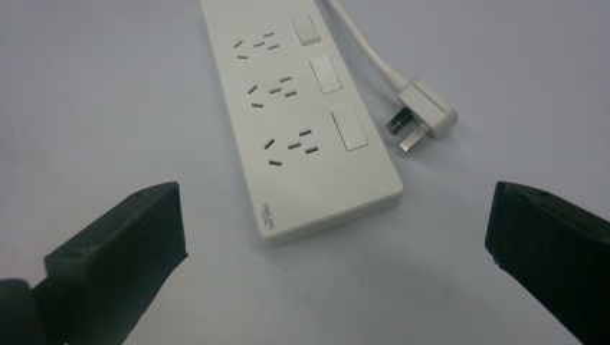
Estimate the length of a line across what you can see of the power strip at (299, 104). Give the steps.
True size ≈ 8.4 cm
Opposite edges: (232, 122), (357, 90)
Apparent size = √((357 − 232)² + (122 − 90)²) = 129 px
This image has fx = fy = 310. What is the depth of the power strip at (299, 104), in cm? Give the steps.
Depth = focal length × true size / apparent size = 310 × 8.4 / 129 = 20.2 cm
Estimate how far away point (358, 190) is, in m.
0.18
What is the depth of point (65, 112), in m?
0.25
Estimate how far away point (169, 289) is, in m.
0.19
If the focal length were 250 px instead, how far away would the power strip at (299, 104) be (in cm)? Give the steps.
Depth = focal length × true size / apparent size = 250 × 8.4 / 129 = 16.3 cm
